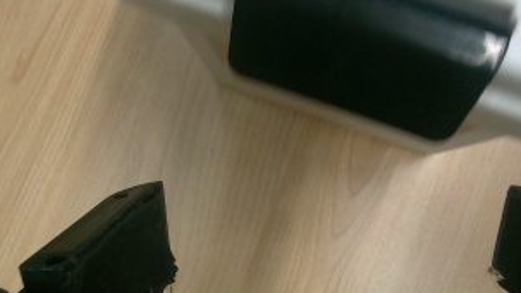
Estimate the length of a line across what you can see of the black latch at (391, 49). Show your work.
Real size: about 6.8 cm
Endpoints: (235, 4), (491, 78)
Apparent size = sqrt((491 - 235)^2 + (78 - 4)^2) = 266 px
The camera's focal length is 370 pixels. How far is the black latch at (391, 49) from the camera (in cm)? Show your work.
Depth = focal length * real size / apparent size = 370 * 6.8 / 266 = 9.5 cm
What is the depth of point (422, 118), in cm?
10.6
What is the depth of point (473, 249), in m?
0.237
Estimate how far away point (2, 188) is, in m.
0.234
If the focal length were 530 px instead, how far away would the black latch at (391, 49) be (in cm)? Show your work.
Depth = focal length * real size / apparent size = 530 * 6.8 / 266 = 13.5 cm
